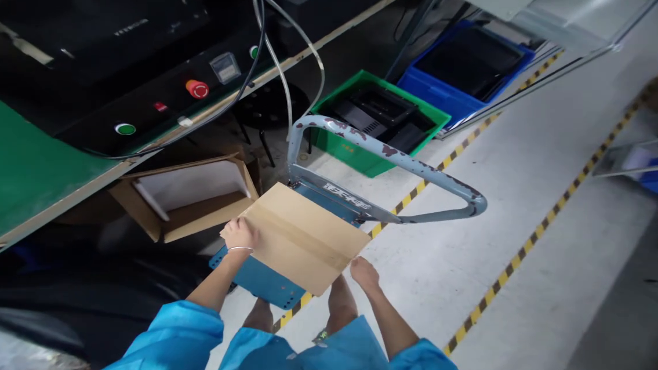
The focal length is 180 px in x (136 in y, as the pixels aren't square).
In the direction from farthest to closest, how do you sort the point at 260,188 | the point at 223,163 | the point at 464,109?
1. the point at 464,109
2. the point at 223,163
3. the point at 260,188

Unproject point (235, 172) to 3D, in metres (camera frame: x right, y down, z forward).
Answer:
(-0.483, -0.089, 0.909)

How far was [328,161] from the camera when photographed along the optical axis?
1.20 m

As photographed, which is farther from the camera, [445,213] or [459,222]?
[459,222]

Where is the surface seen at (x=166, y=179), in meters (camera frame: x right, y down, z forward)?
(-0.681, -0.034, 0.706)

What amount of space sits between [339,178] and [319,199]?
33.1cm

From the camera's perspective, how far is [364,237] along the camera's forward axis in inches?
21.55

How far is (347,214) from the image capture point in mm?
919

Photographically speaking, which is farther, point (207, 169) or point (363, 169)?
point (363, 169)

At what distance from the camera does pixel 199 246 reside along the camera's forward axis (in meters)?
0.97

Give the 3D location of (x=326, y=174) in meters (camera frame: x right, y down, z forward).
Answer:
(-0.021, -0.090, 1.191)

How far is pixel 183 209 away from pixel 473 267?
1.74 metres

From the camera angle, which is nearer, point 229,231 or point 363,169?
point 229,231

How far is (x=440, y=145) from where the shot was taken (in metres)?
1.35

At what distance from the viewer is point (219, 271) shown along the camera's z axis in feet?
1.09

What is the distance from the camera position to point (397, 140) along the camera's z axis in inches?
35.26

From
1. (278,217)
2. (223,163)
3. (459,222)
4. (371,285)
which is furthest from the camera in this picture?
(459,222)

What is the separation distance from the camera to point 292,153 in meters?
0.48

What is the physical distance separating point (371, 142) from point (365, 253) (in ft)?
3.29

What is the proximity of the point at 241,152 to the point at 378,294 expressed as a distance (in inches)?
36.20

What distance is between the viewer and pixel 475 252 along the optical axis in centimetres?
128.0

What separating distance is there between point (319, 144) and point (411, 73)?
26.50 inches

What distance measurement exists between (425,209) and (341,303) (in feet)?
2.85
